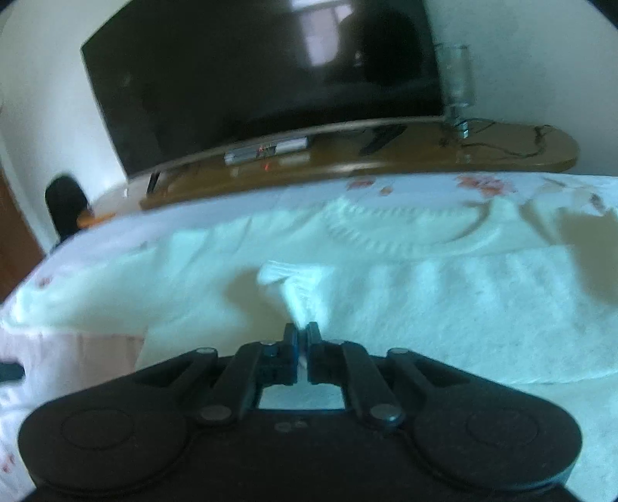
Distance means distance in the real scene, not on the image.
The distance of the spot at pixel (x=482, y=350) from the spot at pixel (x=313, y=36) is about 739 mm.
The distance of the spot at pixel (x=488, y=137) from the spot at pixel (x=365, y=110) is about 356 mm.
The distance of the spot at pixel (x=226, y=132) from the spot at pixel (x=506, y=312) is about 849 mm.
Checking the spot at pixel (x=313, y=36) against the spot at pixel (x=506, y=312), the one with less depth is the spot at pixel (x=506, y=312).
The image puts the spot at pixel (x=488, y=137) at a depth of 615 mm.
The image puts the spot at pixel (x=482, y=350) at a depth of 119 mm.
